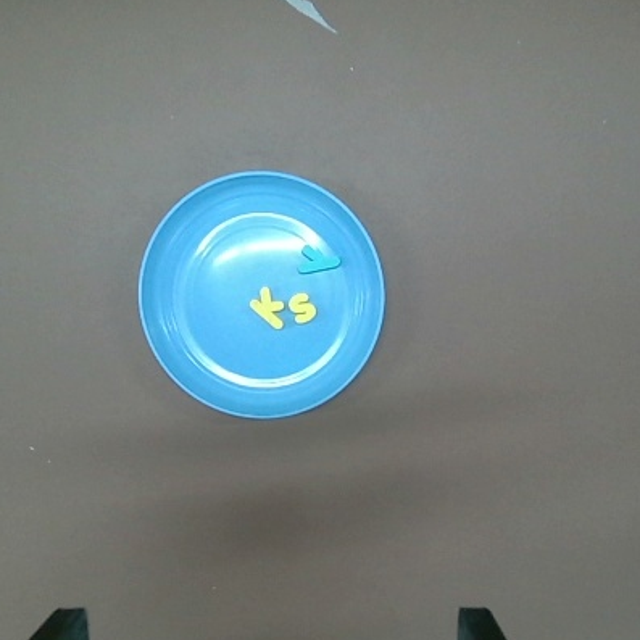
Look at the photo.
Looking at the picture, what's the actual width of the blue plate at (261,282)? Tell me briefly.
The span of the blue plate at (261,282) from edge to edge is 19.7 cm.
